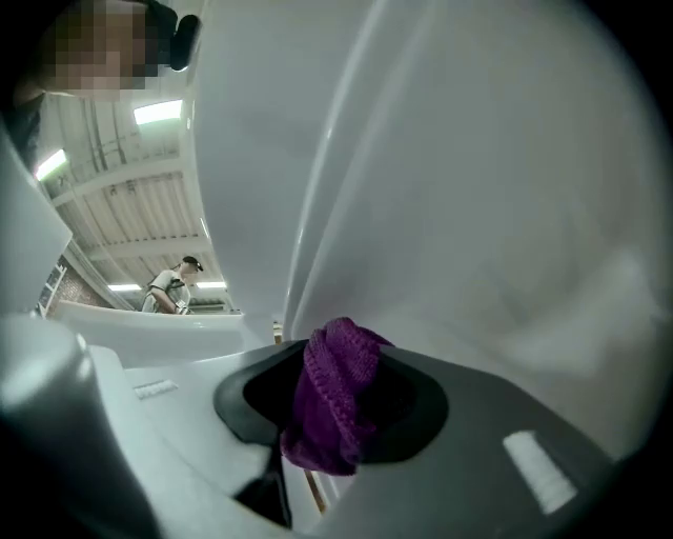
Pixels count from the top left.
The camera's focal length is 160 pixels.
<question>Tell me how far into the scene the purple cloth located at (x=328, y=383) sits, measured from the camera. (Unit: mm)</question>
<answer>69 mm.</answer>
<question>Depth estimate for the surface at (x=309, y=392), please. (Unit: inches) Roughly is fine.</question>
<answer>The camera is 3 in from the surface at (x=309, y=392).</answer>
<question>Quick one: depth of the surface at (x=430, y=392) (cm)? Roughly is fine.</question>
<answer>I'd say 5 cm.</answer>
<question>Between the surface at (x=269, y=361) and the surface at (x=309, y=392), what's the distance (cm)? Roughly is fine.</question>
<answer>Close to 3 cm.</answer>
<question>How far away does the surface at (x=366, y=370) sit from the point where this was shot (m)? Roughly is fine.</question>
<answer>It's roughly 0.07 m from the lens.</answer>
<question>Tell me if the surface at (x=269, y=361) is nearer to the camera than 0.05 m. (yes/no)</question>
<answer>no</answer>
